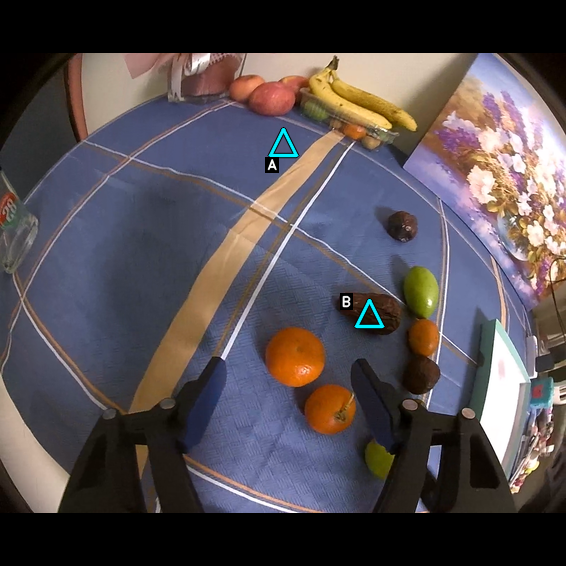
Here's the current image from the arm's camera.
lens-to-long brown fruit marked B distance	16 cm.
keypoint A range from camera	23 cm.
